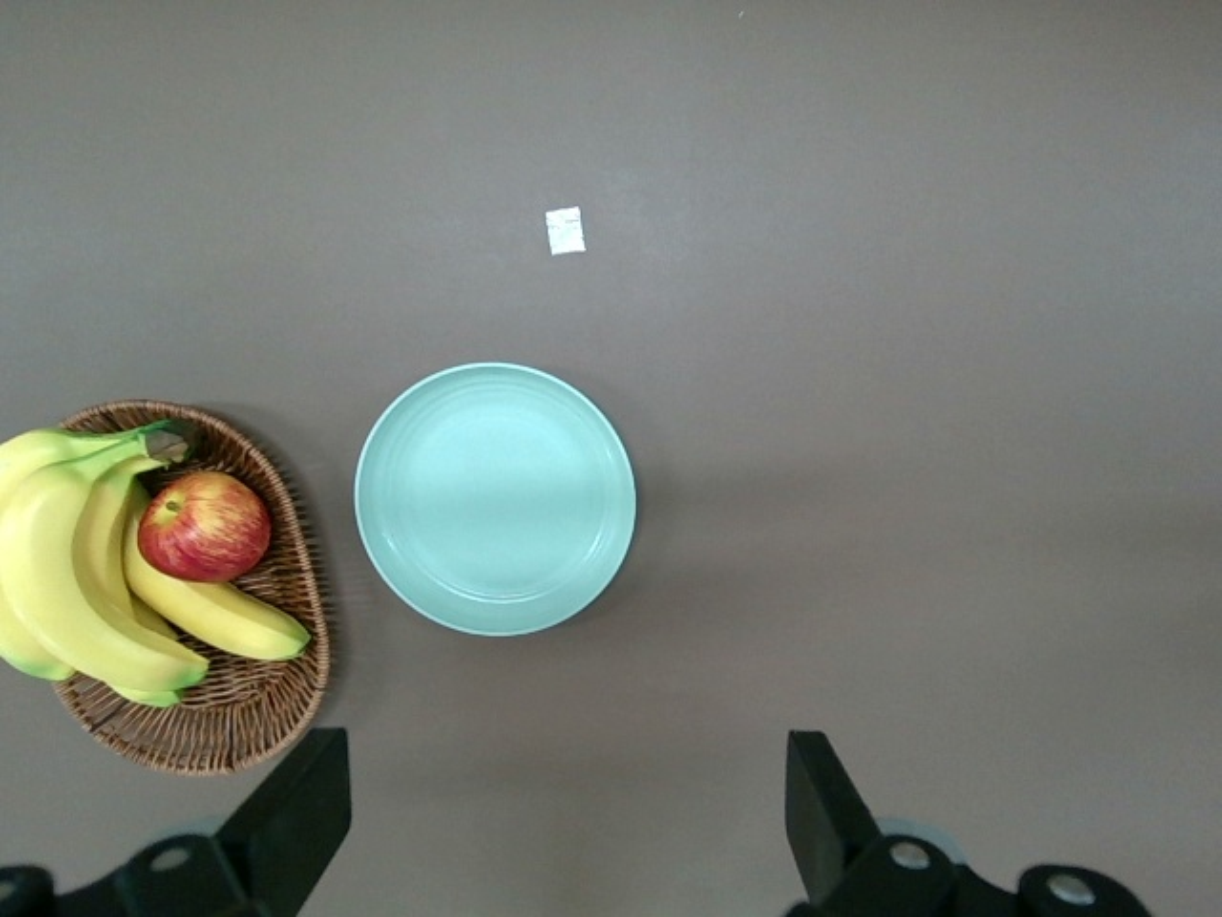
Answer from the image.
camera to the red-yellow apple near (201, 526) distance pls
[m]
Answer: Maybe 0.471 m.
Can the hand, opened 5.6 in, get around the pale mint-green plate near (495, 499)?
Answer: No
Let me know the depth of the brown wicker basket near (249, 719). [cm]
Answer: Around 55.5 cm.
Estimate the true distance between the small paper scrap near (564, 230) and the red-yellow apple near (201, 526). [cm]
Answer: 31.0 cm
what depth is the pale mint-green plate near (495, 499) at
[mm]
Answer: Approximately 546 mm.
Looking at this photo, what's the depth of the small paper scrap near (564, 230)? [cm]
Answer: The camera is 51.7 cm from the small paper scrap near (564, 230).
